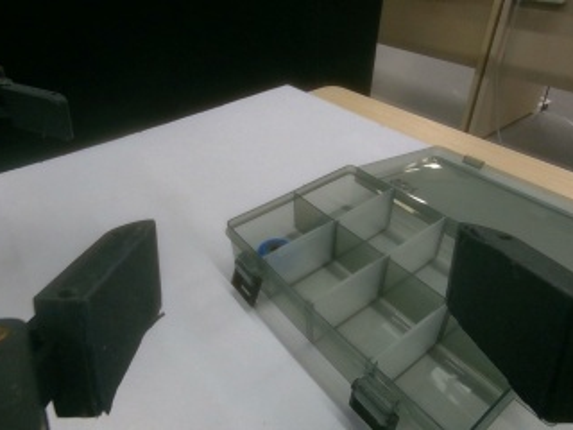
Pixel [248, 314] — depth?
Approx. 272 millimetres
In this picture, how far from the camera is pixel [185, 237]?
Approx. 342 millimetres
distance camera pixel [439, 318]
Approx. 227 millimetres
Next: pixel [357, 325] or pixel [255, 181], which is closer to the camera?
Pixel [357, 325]
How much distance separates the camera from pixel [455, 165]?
Approx. 408 millimetres
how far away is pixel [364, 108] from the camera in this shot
Approx. 595 millimetres
